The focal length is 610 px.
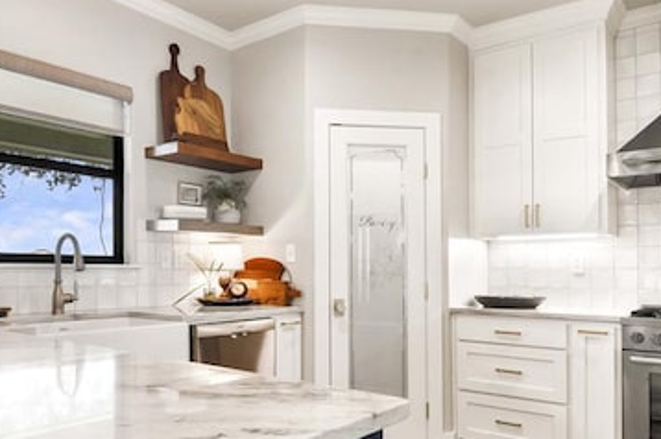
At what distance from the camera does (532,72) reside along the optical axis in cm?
400

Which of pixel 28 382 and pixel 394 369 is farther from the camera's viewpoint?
pixel 394 369

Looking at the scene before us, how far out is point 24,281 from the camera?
2950 mm

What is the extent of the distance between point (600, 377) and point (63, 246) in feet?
9.73

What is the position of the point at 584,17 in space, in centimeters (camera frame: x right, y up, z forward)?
(149, 119, 384)

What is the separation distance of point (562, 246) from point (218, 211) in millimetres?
2247

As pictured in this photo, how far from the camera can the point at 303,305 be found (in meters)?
3.73

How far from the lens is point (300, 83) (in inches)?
153

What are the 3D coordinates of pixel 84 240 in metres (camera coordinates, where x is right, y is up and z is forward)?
(-1.39, -0.12, 3.32)

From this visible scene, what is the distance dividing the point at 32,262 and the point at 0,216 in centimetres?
28

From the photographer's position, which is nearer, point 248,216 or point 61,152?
point 61,152

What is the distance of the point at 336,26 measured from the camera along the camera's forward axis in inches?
155

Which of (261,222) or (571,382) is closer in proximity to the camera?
(571,382)

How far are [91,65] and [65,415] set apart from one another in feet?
9.61

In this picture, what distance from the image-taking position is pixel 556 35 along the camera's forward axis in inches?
155

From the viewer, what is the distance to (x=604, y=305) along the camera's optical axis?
3910 millimetres

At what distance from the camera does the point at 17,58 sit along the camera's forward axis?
2.95m

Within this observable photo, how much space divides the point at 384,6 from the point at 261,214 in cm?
151

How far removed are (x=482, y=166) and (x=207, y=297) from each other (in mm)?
1996

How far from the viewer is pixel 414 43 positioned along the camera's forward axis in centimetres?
401

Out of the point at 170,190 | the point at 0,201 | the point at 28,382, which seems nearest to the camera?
the point at 28,382

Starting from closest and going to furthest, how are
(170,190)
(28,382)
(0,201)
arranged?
(28,382)
(0,201)
(170,190)

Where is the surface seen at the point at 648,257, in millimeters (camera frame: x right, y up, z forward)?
(1894, -237, 3810)
